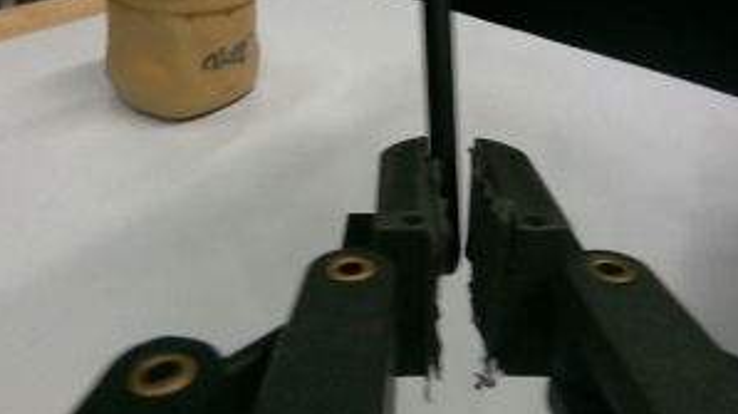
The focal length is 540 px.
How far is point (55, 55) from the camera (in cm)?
33.5
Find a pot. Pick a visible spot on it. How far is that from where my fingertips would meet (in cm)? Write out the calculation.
Where the fingertips would meet: pixel (444, 204), depth ≈ 11.4 cm
Pot: pixel (182, 26), depth ≈ 26.6 cm
Forward = object depth - fingertip depth = 26.6 - 11.4 = 15.2 cm
Right of the fingertips ≈ -11.7 cm
Down from the fingertips ≈ -7.8 cm
Distance = √(forward² + right² + down²) = √(15.2² + (-11.7)² + (-7.8)²) = 20.7 cm
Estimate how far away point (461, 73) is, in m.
0.401
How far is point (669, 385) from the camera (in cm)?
5.4
